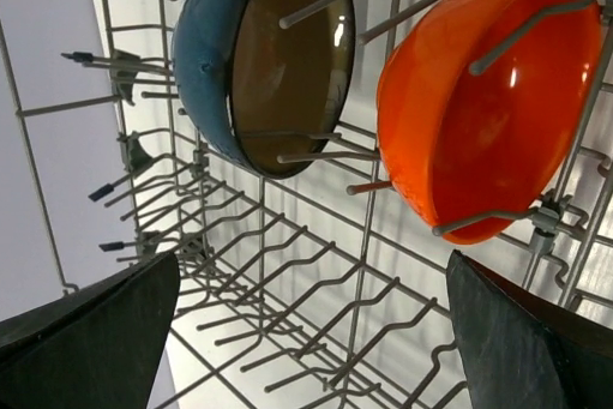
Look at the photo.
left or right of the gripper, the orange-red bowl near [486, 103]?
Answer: Right
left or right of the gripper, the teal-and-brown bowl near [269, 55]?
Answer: Left
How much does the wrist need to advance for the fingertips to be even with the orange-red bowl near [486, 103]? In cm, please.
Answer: 10.1 cm
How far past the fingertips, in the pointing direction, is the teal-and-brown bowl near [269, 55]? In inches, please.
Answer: 6.4 in
